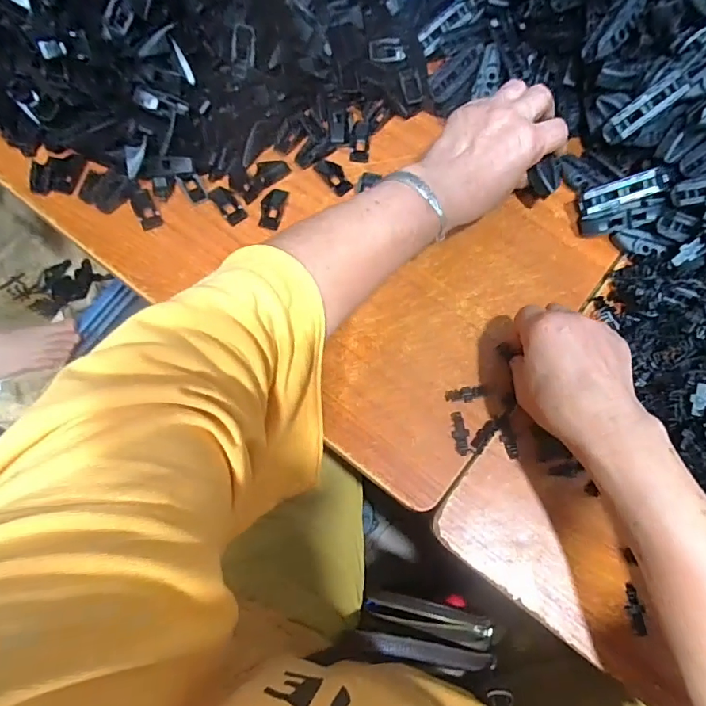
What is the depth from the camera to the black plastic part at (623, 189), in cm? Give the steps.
Edge pixels: (578, 208), (668, 177)
True size across the line of sight ~ 8.4 cm
Apparent size = sqrt((668 - 578)**2 + (208 - 177)**2) = 95 px
Focal length ~ 480 px
Depth = focal length * true size / apparent size = 480 * 8.4 / 95 = 42.4 cm
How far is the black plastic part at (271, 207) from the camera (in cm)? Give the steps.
Edge pixels: (278, 188), (266, 229)
True size across the line of sight ~ 3.9 cm
Apparent size = sqrt((278 - 266)**2 + (229 - 188)**2) = 43 px
Depth = focal length * true size / apparent size = 480 * 3.9 / 43 = 43.5 cm
